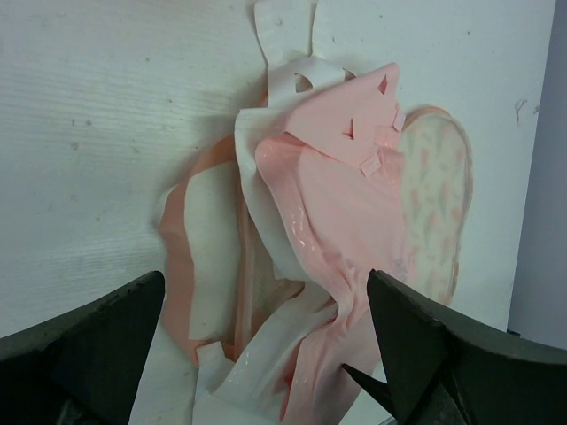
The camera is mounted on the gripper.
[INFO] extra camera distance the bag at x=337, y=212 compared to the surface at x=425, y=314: 16.9cm
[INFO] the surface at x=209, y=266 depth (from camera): 26.1cm
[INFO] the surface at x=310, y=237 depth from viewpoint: 24.0cm
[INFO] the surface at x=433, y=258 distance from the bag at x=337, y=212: 25.9cm
